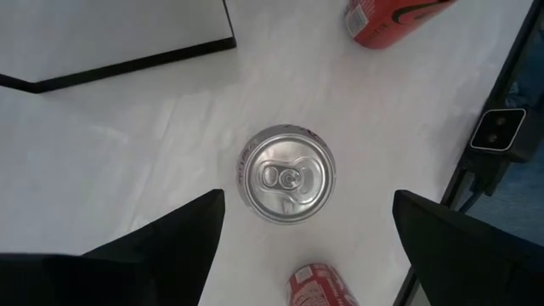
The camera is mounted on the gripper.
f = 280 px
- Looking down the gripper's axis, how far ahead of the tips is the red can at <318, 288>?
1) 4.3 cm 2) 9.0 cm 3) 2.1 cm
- 2
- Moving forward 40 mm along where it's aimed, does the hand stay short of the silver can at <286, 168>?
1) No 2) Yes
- 2
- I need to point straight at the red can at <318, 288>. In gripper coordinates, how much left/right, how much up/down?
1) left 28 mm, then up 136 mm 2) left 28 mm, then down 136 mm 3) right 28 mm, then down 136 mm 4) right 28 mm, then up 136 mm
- 3
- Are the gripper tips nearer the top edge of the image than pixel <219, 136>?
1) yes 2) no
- 2
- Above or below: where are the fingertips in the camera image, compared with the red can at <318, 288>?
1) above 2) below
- 1
